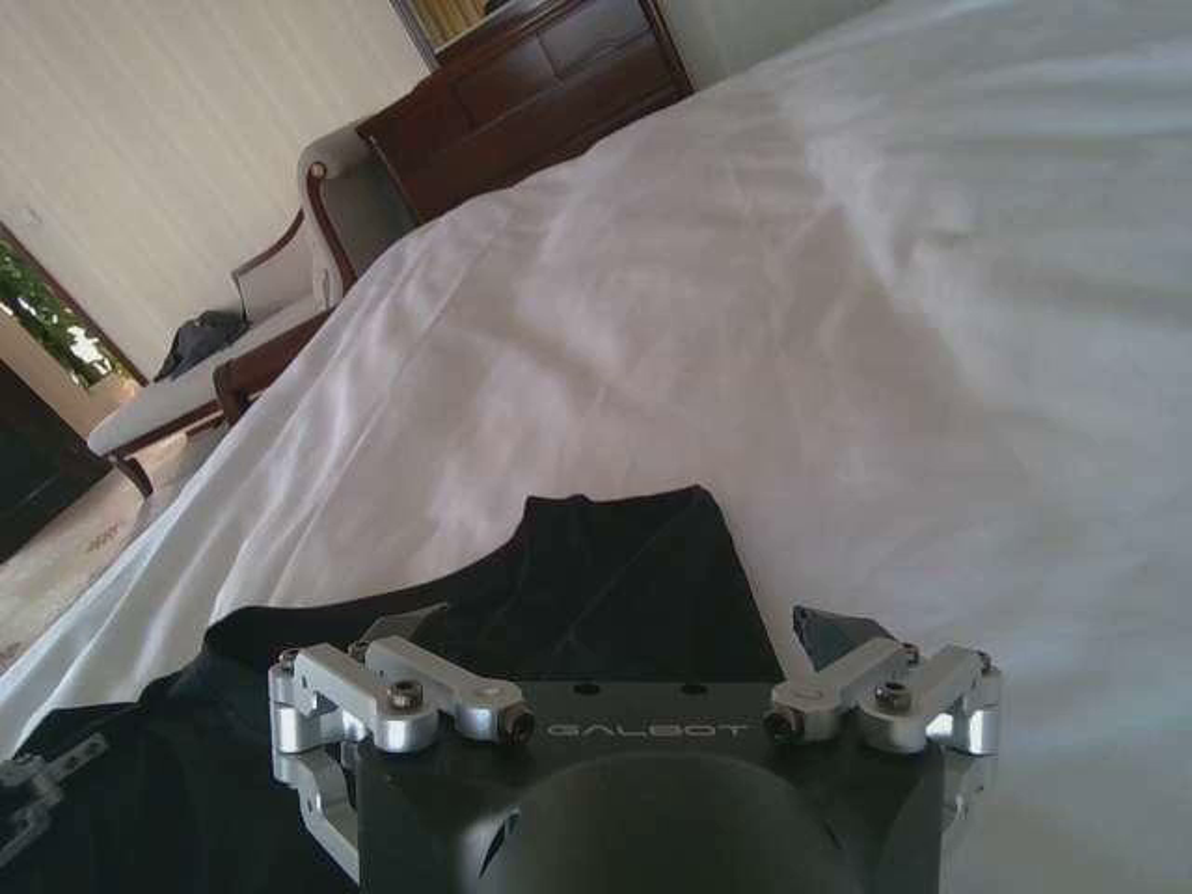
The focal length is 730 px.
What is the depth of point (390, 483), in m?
0.48
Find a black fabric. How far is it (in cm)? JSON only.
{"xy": [213, 330], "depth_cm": 344.6}
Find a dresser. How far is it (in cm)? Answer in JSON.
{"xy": [555, 73], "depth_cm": 254.6}
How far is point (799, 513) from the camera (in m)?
0.29
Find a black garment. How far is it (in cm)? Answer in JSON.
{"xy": [626, 587], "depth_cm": 27.4}
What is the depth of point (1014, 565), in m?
0.23
